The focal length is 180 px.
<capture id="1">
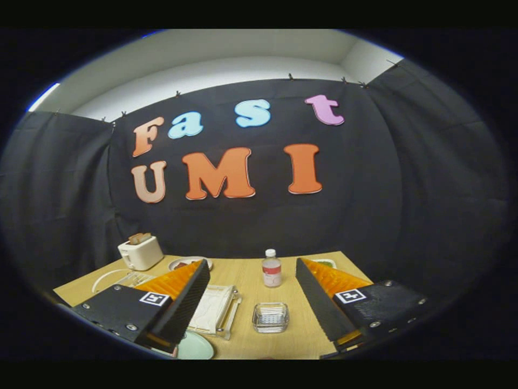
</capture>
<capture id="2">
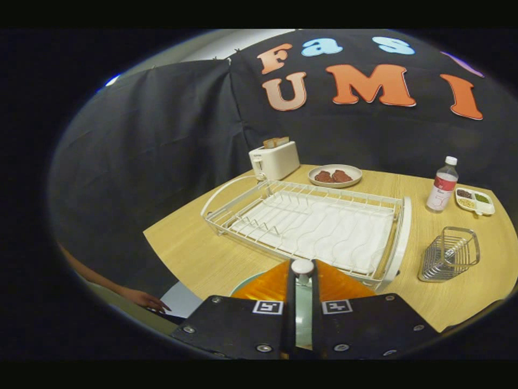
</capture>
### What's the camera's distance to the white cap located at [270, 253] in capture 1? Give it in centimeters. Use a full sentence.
The distance from the camera to the white cap located at [270, 253] in capture 1 comes out to 48.8 cm.

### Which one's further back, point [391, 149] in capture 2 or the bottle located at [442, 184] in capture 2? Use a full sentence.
Comparing how far point [391, 149] in capture 2 and the bottle located at [442, 184] in capture 2 are from the camera, the farther is point [391, 149] in capture 2.

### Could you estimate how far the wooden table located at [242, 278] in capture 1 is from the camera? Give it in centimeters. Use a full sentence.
Seen from the camera, the wooden table located at [242, 278] in capture 1 lies at a depth of 59.2 cm.

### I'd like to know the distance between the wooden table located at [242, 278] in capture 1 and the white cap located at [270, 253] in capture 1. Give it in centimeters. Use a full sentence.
The estimated distance from the white cap located at [270, 253] in capture 1 to the wooden table located at [242, 278] in capture 1 is 21.7 cm.

